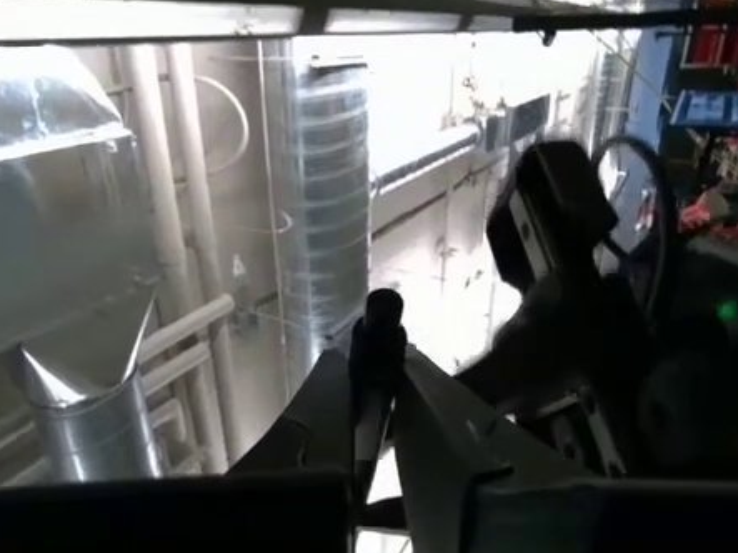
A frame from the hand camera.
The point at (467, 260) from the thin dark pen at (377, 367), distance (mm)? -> 4656
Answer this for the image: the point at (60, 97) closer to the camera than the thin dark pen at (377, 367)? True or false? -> False.
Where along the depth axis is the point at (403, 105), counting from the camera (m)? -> 3.424
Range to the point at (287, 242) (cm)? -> 282.7
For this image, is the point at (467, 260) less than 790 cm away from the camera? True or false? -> True.
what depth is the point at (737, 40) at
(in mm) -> 4717
